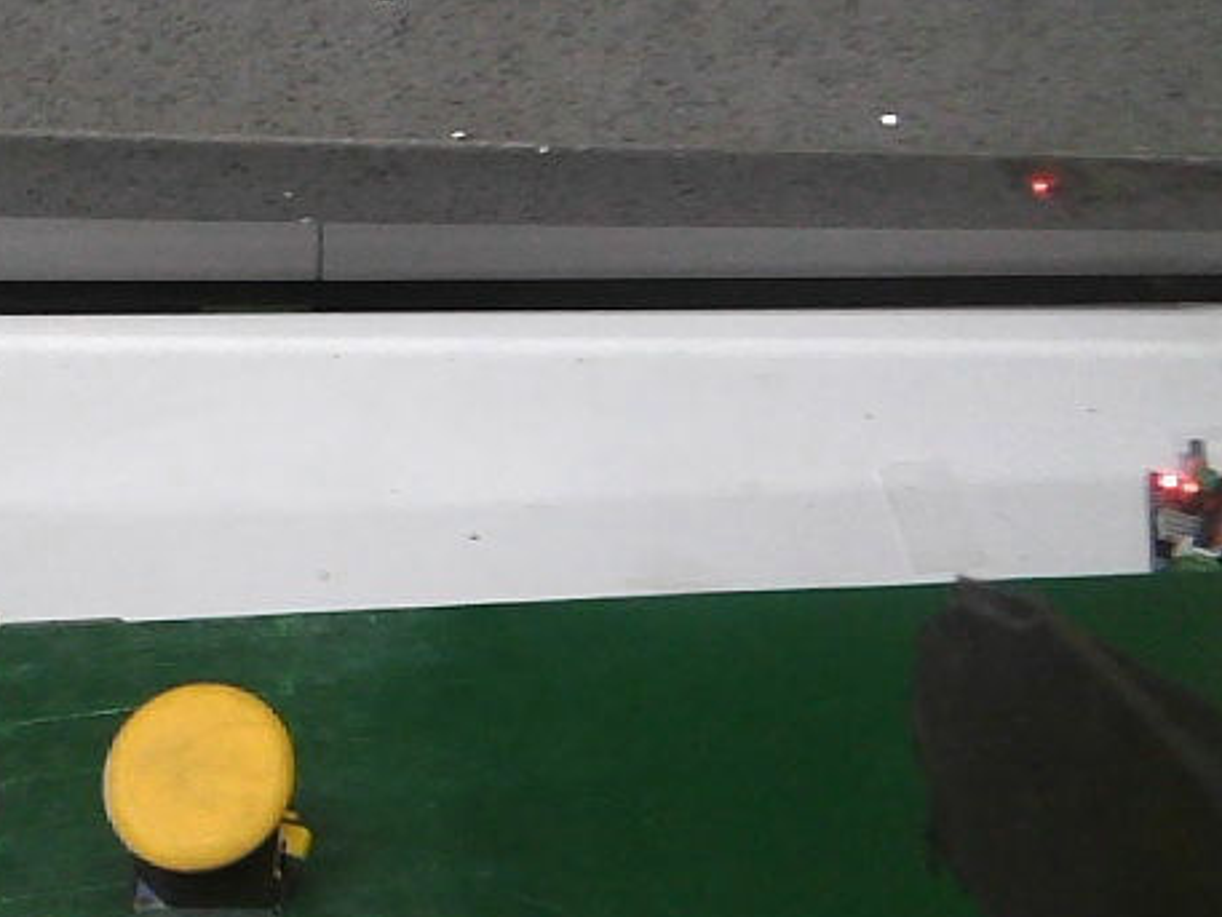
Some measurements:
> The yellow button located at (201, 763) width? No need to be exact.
about 4 centimetres
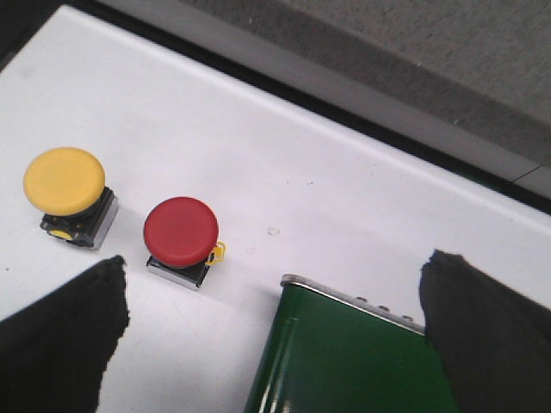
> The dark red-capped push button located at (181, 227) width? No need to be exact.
about 4 centimetres
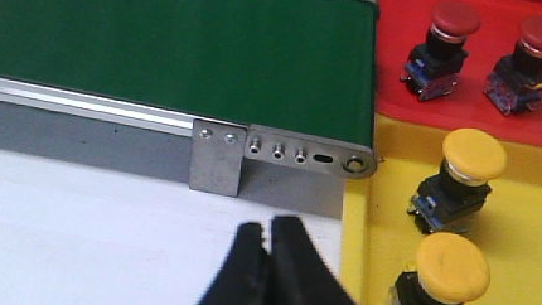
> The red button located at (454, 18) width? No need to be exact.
about 3 centimetres
